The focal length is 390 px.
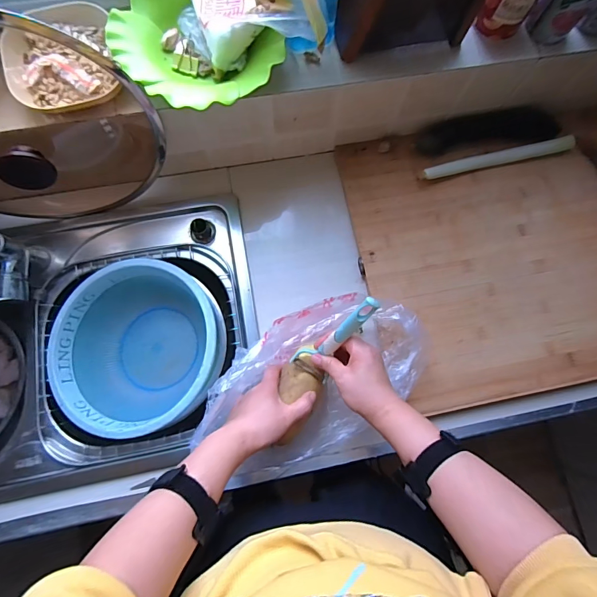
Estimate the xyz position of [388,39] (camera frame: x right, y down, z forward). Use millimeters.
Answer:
(123, -352, 501)

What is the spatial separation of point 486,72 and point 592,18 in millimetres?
155

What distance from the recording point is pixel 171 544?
1.136 feet

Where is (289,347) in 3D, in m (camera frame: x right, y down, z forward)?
(-0.009, 0.058, 0.475)

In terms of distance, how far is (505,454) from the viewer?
1442mm

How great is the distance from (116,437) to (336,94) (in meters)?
0.56

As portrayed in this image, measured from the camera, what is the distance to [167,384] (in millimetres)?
635

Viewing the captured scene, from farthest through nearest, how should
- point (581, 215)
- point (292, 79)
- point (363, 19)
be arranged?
point (581, 215) > point (292, 79) > point (363, 19)

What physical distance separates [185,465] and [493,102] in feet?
2.27

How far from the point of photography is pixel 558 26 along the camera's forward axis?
49.4cm

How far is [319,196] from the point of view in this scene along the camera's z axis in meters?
0.68

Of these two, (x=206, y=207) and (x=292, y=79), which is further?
(x=206, y=207)

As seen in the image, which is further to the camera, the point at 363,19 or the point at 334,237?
the point at 334,237

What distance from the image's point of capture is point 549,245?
0.62m

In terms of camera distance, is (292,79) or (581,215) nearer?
(292,79)

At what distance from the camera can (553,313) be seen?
23.59 inches

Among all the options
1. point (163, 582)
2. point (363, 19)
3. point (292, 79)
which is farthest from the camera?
point (292, 79)

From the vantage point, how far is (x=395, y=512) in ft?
1.50

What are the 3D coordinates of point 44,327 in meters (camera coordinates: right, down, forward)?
(-0.389, 0.043, 0.617)

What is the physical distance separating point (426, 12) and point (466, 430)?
0.59 metres

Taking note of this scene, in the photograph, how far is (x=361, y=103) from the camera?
557 mm

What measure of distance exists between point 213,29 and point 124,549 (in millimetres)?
541

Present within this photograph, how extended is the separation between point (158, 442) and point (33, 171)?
0.41 m
